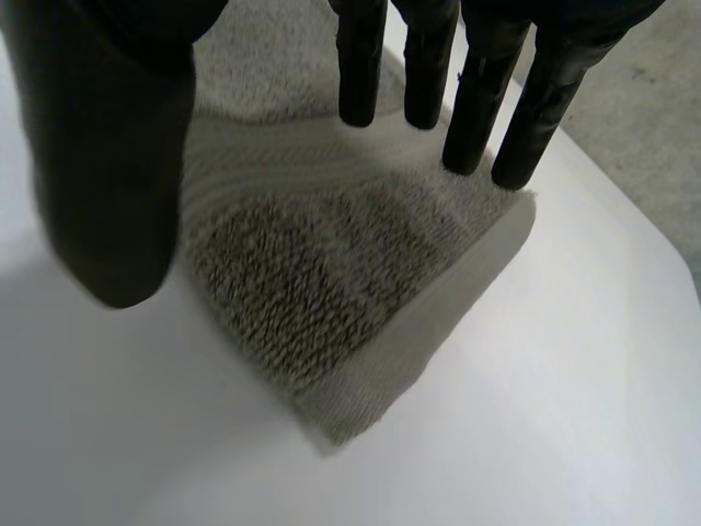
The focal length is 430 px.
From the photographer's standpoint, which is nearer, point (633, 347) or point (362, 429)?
point (362, 429)

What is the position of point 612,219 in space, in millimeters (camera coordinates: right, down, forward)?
(290, -43, 467)

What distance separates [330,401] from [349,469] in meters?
0.021

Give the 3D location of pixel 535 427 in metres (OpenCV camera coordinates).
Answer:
(0.081, 0.072, 0.184)

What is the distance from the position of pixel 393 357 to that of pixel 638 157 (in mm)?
588

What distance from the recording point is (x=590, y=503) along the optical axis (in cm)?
18.0

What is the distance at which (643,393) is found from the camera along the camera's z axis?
0.266 meters

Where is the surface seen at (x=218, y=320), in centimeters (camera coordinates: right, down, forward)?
(-3.8, 1.8, 12.8)

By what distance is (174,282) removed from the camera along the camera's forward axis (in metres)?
0.127

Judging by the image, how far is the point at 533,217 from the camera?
30.2 centimetres

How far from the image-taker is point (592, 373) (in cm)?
24.0

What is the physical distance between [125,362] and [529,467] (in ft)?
0.501

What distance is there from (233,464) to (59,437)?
0.039 m

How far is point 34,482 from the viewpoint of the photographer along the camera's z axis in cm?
8.7

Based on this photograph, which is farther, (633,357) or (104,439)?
(633,357)

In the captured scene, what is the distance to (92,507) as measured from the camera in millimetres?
89

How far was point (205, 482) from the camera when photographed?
0.103 metres

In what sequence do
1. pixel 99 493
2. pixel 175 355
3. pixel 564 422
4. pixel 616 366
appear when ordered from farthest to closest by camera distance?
pixel 616 366
pixel 564 422
pixel 175 355
pixel 99 493

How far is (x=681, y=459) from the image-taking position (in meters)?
0.251

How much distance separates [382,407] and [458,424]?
34 mm

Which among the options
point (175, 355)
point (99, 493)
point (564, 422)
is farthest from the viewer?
point (564, 422)

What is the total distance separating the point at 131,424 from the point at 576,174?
51.6cm

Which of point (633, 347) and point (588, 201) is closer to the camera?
point (633, 347)
